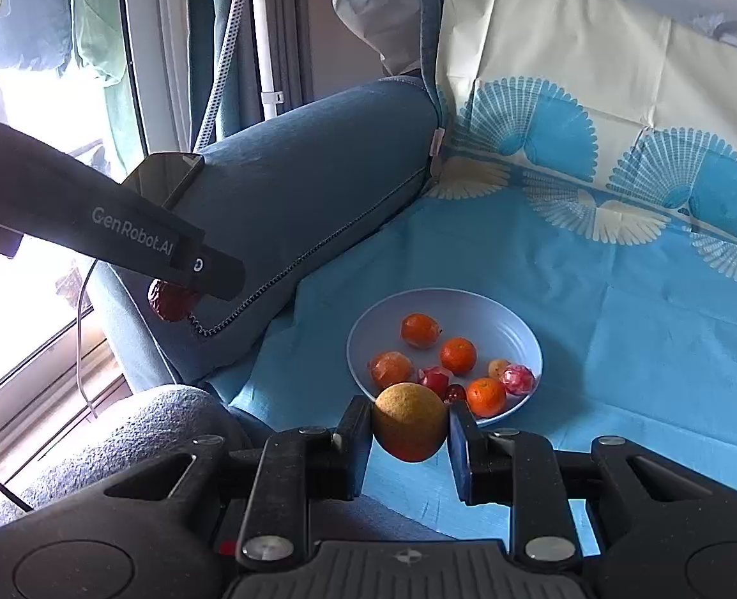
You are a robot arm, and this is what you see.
* **Distance (the point at (x=390, y=186), the dull yellow-brown round fruit @ (x=409, y=421)):** 63.6 cm
* **camera range to the dull yellow-brown round fruit @ (x=409, y=421):** 12.5 cm
* **depth of the point at (x=129, y=364):** 49.7 cm
* **depth at the point at (x=20, y=338):** 99.0 cm
